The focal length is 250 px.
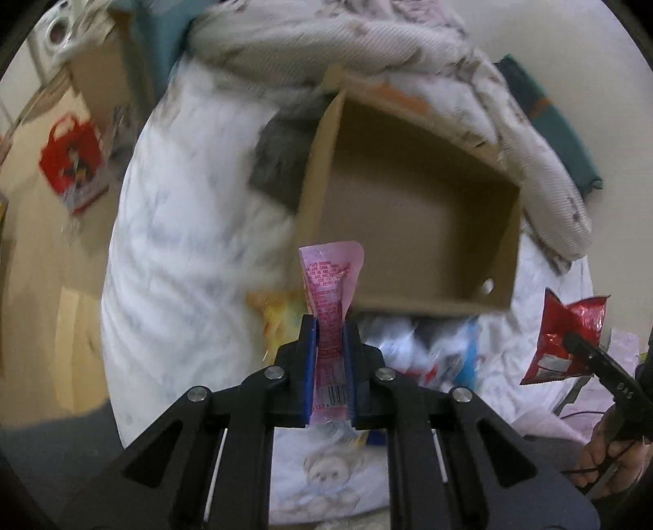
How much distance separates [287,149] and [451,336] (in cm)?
31.5

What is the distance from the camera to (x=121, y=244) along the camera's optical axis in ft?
0.83

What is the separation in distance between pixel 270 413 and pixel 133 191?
14.76 inches

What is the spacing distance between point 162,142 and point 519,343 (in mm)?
752

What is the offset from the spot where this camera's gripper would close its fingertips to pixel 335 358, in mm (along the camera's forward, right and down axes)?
(-16, 4, 12)

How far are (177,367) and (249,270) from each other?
148mm

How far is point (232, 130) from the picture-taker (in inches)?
13.65

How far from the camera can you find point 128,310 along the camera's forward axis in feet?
0.76

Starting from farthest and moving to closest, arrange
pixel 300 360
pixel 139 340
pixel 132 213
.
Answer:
pixel 132 213 → pixel 139 340 → pixel 300 360

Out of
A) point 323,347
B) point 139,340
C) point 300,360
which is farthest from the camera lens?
point 139,340

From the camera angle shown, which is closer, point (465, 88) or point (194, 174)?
point (194, 174)

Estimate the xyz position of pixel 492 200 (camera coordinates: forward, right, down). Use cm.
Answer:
(31.8, 25.2, -9.4)

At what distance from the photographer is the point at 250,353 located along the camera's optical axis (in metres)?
0.27

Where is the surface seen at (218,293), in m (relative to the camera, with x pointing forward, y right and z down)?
(0.271, -0.127, 0.037)

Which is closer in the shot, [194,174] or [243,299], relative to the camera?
[243,299]

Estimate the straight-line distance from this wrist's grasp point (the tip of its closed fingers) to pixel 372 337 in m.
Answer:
0.14

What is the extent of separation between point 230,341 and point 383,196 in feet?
0.90

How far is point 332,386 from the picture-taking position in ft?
0.37

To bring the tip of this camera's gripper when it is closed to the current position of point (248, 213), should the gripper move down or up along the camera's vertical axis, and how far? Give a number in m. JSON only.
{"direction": "up", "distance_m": 0.099}

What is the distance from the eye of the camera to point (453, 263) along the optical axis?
1.251ft

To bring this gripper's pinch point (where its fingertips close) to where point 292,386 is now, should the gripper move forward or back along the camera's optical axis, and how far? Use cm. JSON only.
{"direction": "back", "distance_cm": 5.7}

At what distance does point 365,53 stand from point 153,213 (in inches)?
16.81

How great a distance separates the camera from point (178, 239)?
0.28 meters

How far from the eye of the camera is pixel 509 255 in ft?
0.93

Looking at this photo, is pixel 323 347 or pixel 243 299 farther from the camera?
pixel 243 299

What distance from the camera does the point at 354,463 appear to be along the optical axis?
0.25 m

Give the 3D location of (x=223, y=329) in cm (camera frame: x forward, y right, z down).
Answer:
(26.3, -12.0, 7.8)
